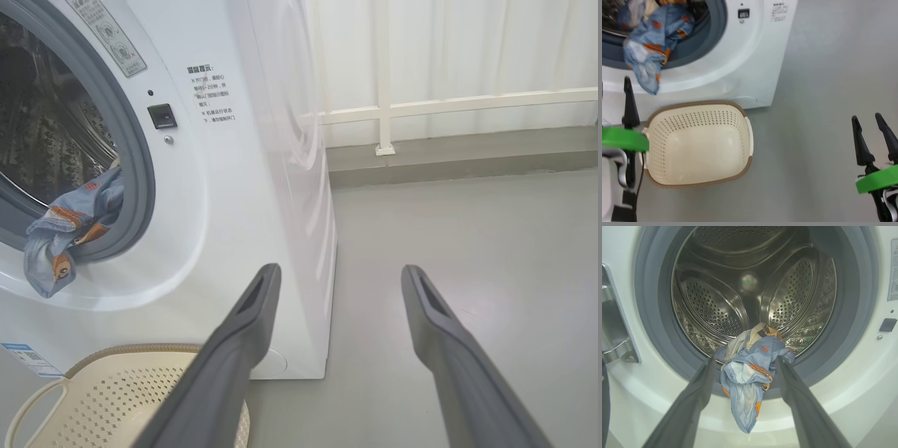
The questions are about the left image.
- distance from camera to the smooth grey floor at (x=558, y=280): 60.8 centimeters.
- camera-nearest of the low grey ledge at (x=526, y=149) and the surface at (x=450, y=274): The surface at (x=450, y=274).
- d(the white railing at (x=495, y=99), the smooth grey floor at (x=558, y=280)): 76.6 centimeters.
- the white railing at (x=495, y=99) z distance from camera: 108.0 centimeters.
